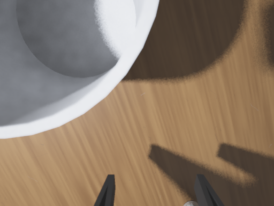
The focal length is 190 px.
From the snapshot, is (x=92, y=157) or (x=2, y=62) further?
(x=92, y=157)

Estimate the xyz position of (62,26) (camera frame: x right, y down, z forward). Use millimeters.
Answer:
(-48, -50, 125)

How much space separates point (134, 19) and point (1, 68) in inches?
3.16

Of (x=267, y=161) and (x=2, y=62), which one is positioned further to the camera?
(x=267, y=161)

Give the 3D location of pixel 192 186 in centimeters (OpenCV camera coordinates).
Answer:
(4.8, 7.1, 16.6)

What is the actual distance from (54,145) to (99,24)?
0.096 m

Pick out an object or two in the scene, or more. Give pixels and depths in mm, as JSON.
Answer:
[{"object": "mug", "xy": [64, 57], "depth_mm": 130}]

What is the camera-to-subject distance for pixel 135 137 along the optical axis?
15.2cm

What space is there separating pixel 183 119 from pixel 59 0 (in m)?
0.118

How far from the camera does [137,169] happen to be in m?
0.159

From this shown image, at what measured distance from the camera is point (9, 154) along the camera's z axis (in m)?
0.151

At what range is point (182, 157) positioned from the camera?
0.519ft

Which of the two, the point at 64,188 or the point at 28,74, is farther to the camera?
the point at 64,188

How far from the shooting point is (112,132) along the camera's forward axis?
0.150 m

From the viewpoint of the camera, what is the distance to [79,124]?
0.483ft

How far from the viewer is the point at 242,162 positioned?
16.1cm

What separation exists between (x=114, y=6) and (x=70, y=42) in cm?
3.7

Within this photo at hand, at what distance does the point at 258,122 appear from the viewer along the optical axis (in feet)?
0.501
